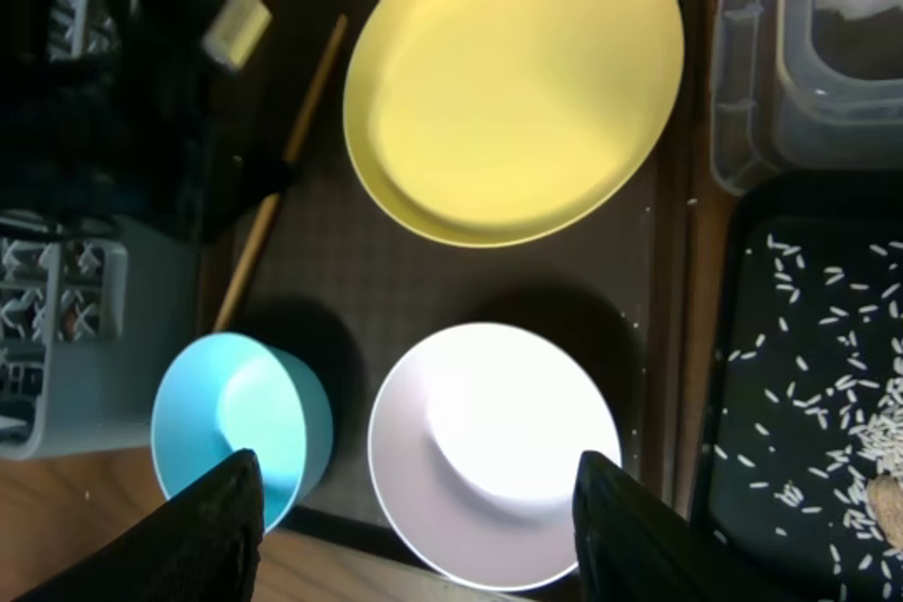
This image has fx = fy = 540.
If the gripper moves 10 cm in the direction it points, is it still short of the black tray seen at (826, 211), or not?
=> yes
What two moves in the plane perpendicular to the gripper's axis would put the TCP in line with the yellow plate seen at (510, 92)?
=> 2.1 in to the right, 2.0 in up
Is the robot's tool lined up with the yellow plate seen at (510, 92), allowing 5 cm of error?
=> no
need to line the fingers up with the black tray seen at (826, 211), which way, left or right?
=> right
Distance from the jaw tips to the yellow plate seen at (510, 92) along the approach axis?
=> around 10.0 in
